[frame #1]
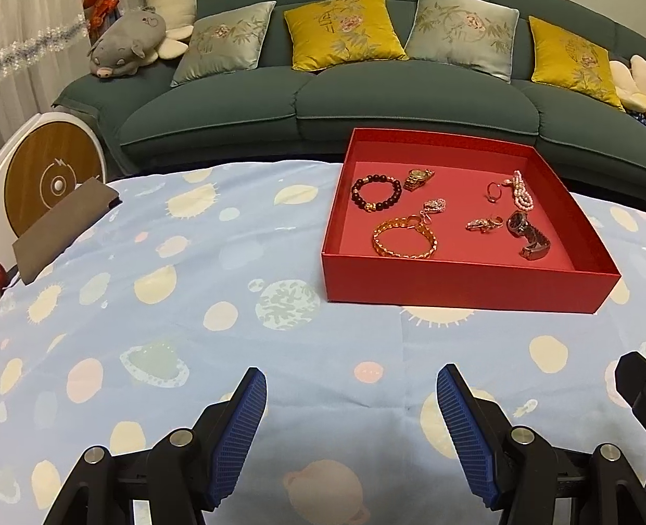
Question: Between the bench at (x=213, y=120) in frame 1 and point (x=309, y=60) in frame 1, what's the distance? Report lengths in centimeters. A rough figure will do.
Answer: 42 cm

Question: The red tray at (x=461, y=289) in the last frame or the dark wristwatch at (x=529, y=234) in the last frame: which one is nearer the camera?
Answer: the red tray

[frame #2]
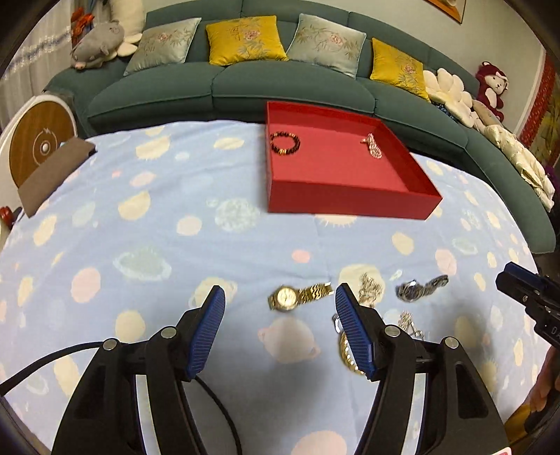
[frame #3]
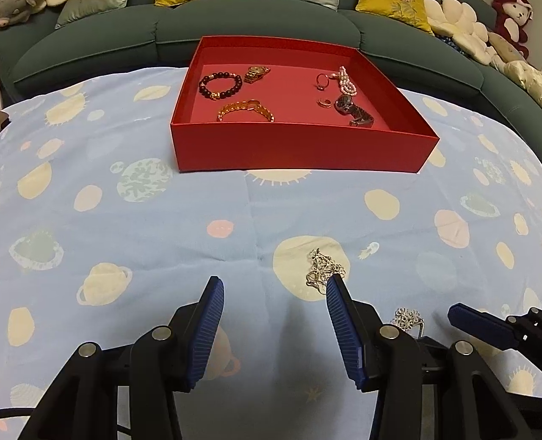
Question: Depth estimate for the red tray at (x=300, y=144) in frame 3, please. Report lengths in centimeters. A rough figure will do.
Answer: 20 cm

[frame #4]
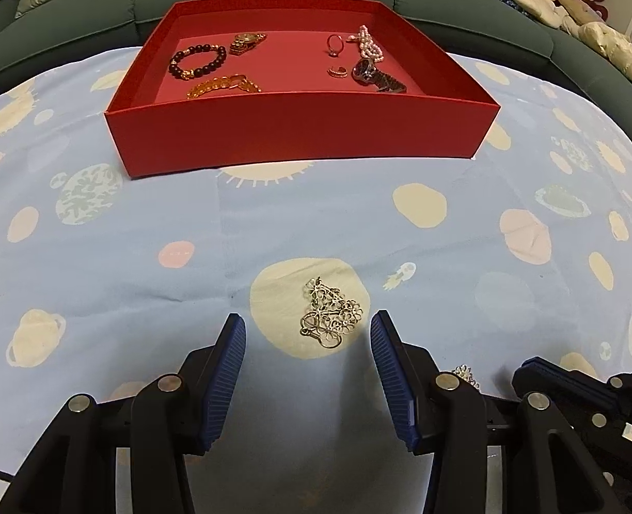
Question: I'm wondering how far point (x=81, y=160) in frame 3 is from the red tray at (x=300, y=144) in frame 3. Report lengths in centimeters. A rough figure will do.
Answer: 22 cm

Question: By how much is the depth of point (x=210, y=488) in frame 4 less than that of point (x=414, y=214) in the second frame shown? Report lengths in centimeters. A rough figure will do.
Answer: 17 cm

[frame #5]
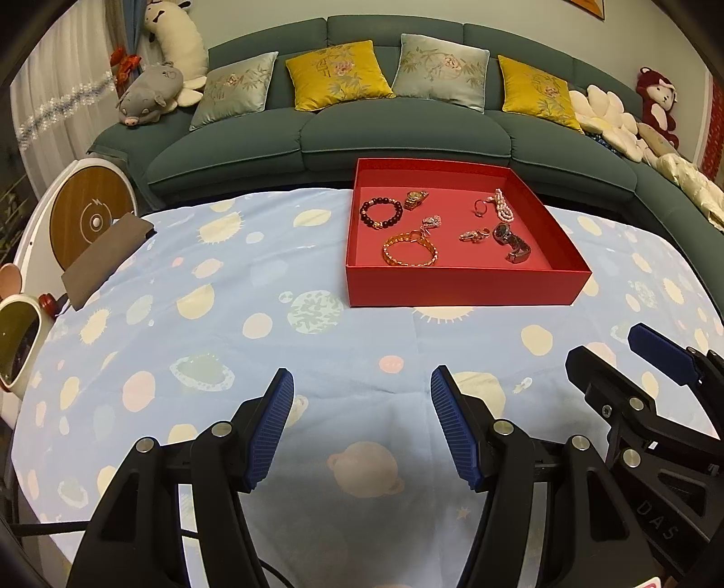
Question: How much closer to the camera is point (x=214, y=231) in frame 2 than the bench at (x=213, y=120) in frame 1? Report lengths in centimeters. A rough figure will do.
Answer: 67 cm

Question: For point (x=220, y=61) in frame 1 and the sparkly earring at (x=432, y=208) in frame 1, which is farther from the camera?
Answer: point (x=220, y=61) in frame 1

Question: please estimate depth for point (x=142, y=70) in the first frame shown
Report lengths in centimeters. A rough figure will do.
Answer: 103 cm

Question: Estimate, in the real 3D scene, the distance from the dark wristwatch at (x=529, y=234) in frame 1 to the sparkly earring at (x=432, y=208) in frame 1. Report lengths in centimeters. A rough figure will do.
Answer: 11 cm

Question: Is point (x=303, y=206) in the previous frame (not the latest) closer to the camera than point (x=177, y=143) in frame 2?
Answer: yes

